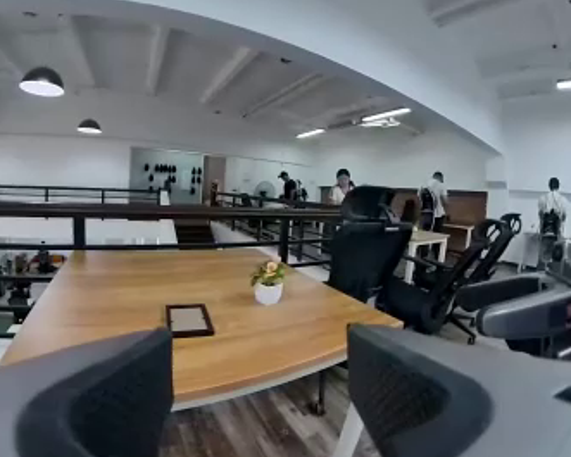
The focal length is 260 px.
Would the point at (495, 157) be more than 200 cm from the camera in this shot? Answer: yep
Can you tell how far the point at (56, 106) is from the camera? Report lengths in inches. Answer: 147.3 in
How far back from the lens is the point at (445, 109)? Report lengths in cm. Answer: 273.9 cm
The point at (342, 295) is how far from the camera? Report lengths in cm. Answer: 95.1 cm
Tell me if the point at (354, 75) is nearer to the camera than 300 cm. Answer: yep
